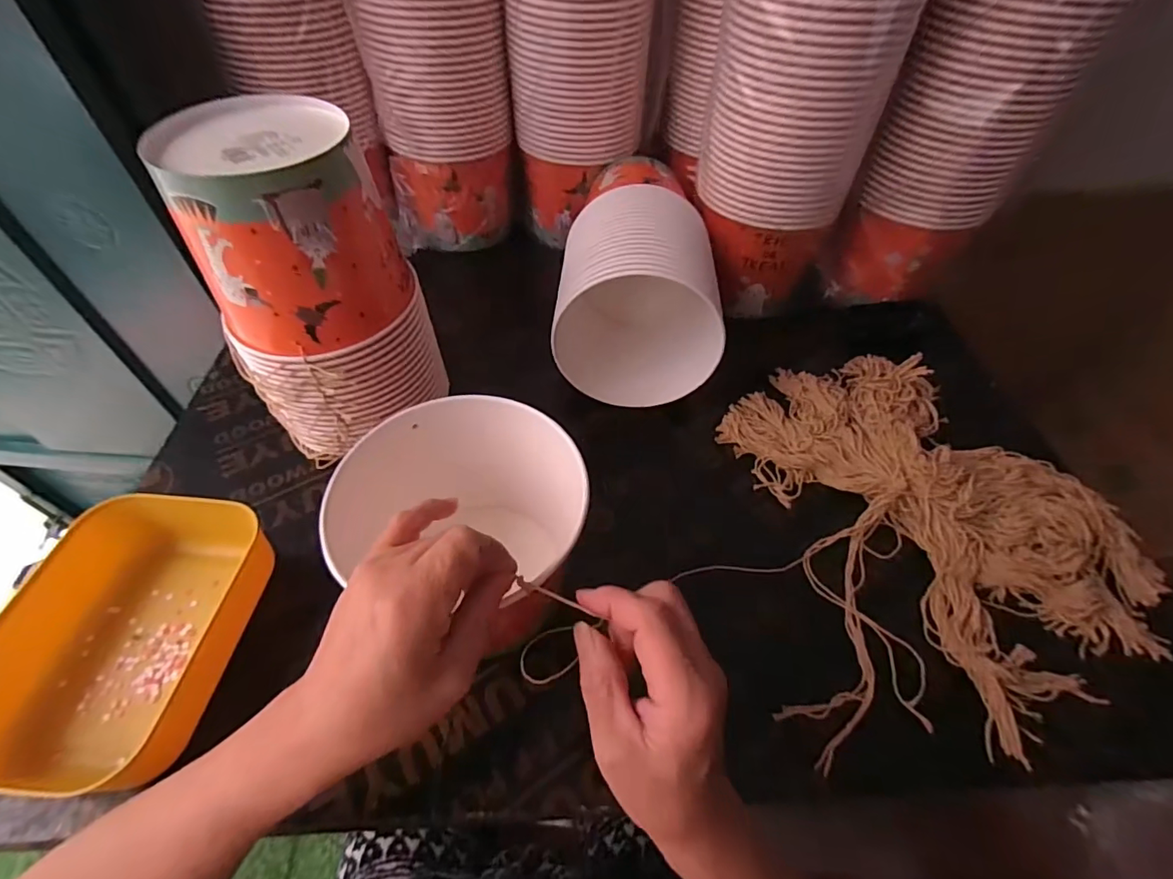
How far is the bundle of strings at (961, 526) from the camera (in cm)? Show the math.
Endpoints: (717, 427), (1168, 657)
Actual size ≈ 45.6 cm
Size in the image = √((1168 - 717)² + (657 - 427)²) = 506 px
Focal length ≈ 500 px
Depth = focal length × actual size / size in the image = 500 × 45.6 / 506 = 45.1 cm
